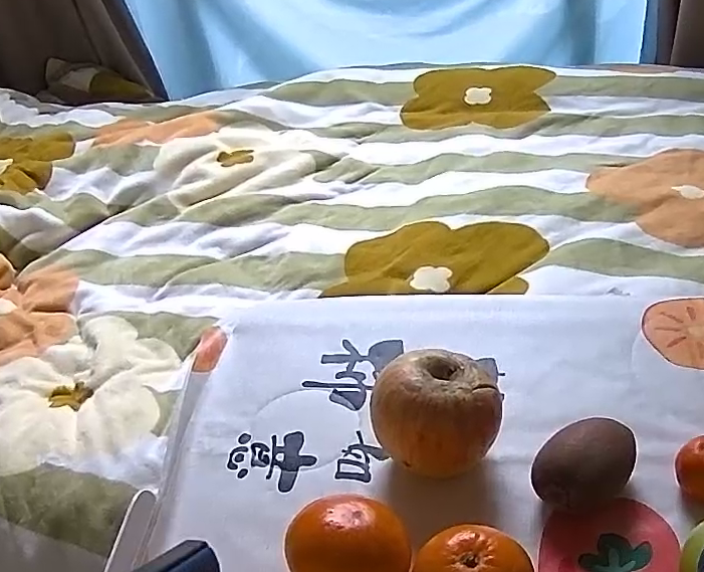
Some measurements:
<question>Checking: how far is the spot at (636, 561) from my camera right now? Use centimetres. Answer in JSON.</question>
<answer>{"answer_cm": 35.0}</answer>
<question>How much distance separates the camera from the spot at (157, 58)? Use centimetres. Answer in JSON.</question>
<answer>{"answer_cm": 181.0}</answer>
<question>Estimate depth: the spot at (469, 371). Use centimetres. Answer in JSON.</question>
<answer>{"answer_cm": 41.1}</answer>
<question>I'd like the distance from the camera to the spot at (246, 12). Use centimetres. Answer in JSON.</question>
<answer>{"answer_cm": 172.8}</answer>
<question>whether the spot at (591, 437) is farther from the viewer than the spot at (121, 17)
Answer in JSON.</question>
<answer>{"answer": false}</answer>
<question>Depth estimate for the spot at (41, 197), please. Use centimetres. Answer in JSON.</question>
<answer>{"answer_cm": 118.7}</answer>
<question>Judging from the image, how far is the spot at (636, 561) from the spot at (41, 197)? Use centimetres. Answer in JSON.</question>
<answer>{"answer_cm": 111.4}</answer>
